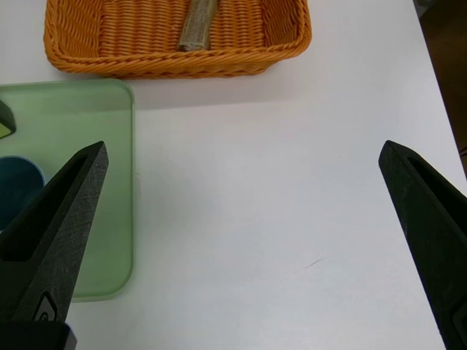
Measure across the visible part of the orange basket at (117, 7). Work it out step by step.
True span ≈ 29.7 cm
Edge pixels: (45, 23), (310, 23)
Span in pixels = 310 − 45 = 265 px
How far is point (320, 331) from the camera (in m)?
0.379
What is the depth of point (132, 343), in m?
0.375
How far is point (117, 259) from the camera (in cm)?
40.1
